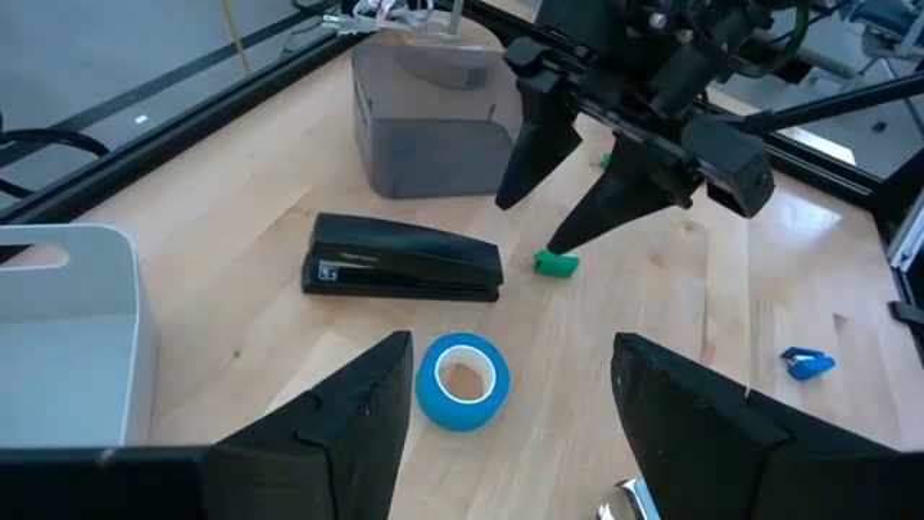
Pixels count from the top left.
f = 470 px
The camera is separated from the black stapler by 34.9 cm.
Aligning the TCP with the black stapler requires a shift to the left.
